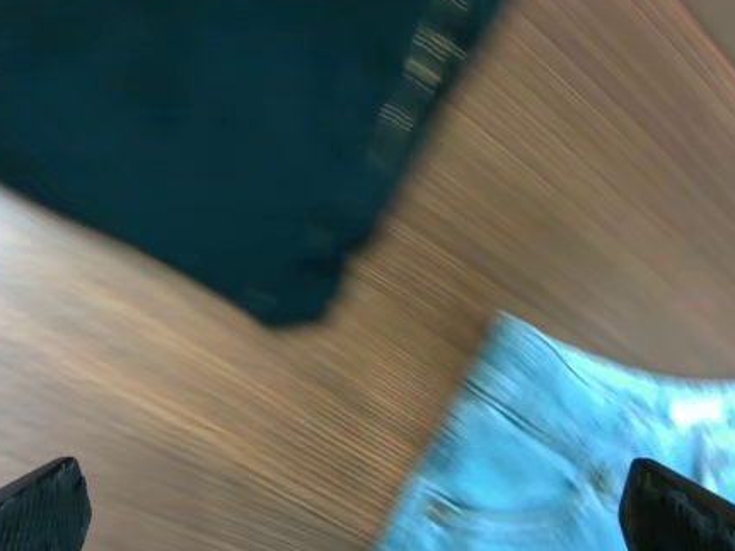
Please report the distance between the fingertips and the black garment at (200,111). (in centimetres) Format: JSON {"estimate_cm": 14.3}
Determine the axial distance between the fingertips and the denim at (503,526). (in centimetres) Format: JSON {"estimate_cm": 12.7}
Would the gripper have to move left or right to meet the denim at (503,526)? Format: JSON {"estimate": "right"}
